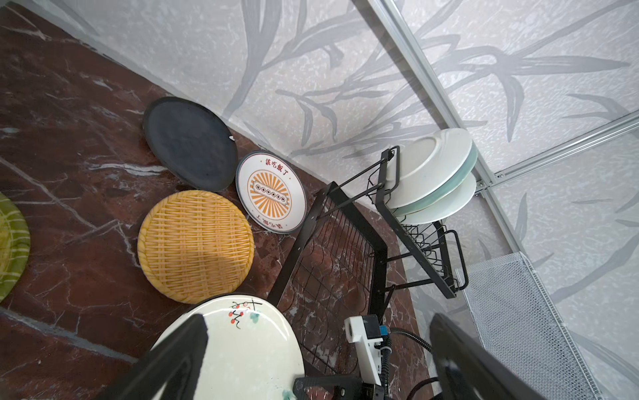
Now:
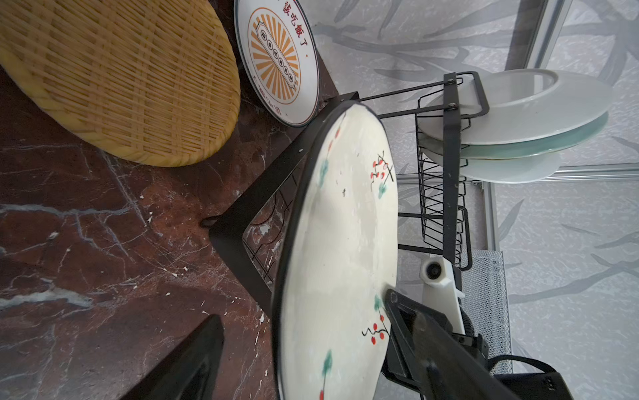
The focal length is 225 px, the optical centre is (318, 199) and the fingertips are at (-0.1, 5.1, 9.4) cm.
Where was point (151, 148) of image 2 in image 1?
[213, 291]
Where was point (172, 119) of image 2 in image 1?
[219, 269]
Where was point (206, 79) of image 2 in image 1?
[231, 237]
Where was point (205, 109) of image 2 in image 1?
[235, 254]
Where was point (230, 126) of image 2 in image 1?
[251, 255]
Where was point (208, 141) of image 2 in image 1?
[240, 271]
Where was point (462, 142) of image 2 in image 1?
[391, 209]
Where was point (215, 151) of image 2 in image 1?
[245, 275]
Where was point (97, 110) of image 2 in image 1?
[186, 285]
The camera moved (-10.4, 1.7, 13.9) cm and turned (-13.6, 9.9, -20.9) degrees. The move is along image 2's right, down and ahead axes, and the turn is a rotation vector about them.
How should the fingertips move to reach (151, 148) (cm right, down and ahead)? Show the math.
In image 1: (213, 291)
Lens distortion: small, but non-square pixels can throw off triangulation
Depth by eye ~ 19.1 cm
Right of the camera ~ -14.2 cm
Down from the camera ~ -4.0 cm
Offset = (right, down, depth) - fingertips = (-14.2, -4.0, 19.1) - (-0.1, 5.1, 9.4) = (-14.1, -9.1, 9.7) cm
Would closing now pinch that exact spot? no
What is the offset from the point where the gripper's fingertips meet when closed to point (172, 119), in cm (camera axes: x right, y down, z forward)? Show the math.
In image 1: (219, 269)
Lens distortion: small, but non-square pixels can throw off triangulation
Depth by eye ~ 21.0 cm
Right of the camera ~ -13.7 cm
Down from the camera ~ -6.9 cm
Offset = (right, down, depth) - fingertips = (-13.7, -6.9, 21.0) - (-0.1, 5.1, 9.4) = (-13.6, -12.0, 11.6) cm
Would closing now pinch that exact spot? no
